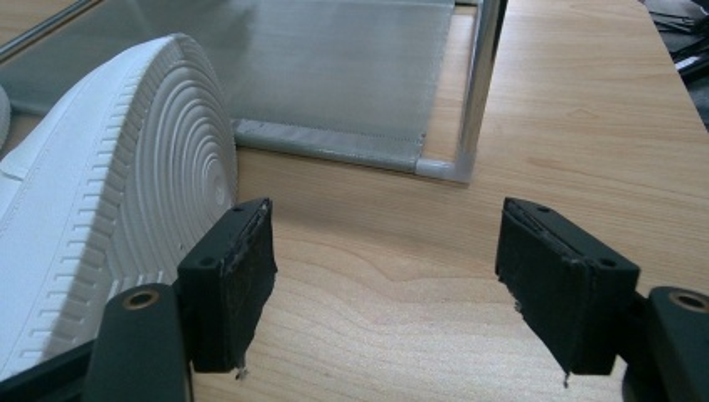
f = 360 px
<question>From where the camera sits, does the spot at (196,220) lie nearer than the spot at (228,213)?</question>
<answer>no</answer>
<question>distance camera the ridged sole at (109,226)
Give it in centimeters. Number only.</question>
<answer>11.7</answer>
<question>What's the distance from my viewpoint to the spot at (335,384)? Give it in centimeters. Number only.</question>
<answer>16.7</answer>
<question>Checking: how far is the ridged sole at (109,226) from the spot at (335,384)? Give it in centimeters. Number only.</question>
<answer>11.5</answer>
